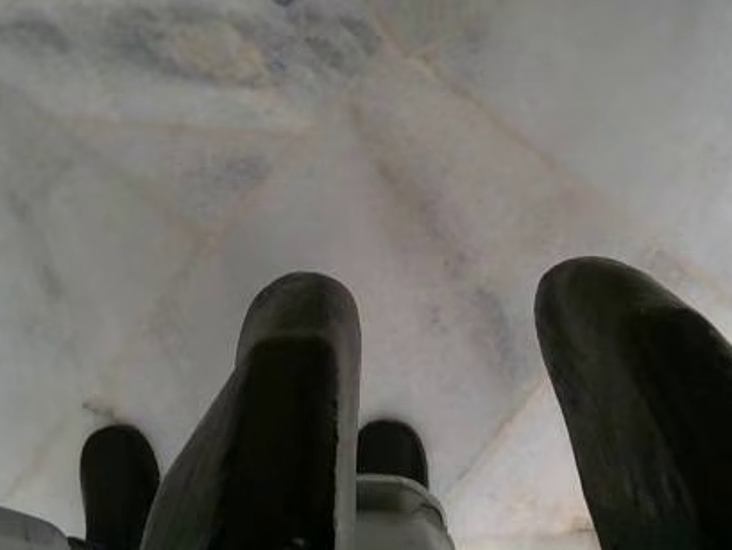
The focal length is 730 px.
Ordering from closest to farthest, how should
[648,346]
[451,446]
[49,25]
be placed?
1. [648,346]
2. [451,446]
3. [49,25]

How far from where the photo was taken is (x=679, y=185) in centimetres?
62.8

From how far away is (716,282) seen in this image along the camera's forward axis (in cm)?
61.9

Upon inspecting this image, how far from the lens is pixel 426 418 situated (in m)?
0.630

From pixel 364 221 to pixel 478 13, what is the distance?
0.215m

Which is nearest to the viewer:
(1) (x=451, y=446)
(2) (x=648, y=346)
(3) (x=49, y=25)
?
(2) (x=648, y=346)

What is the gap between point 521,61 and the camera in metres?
0.650

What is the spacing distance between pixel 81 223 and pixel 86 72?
14.6 cm

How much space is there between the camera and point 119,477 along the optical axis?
62.0 cm

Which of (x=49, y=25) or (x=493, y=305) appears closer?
(x=493, y=305)

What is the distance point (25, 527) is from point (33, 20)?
20.11 inches

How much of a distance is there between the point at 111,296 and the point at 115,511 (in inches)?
7.51

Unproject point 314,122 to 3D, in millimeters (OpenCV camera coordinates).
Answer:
(-48, -138, 665)

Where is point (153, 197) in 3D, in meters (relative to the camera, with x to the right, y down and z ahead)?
(-0.198, -0.071, 0.674)

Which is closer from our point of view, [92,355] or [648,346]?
[648,346]

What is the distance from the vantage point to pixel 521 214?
25.14 inches

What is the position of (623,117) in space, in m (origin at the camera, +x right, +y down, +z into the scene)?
(0.227, -0.138, 0.638)

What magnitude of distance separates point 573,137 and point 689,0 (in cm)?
15.9

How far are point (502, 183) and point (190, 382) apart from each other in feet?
1.083

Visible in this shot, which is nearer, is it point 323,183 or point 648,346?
point 648,346

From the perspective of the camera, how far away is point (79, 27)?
2.296ft

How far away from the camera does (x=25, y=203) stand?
687mm

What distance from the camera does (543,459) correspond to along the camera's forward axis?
617 mm
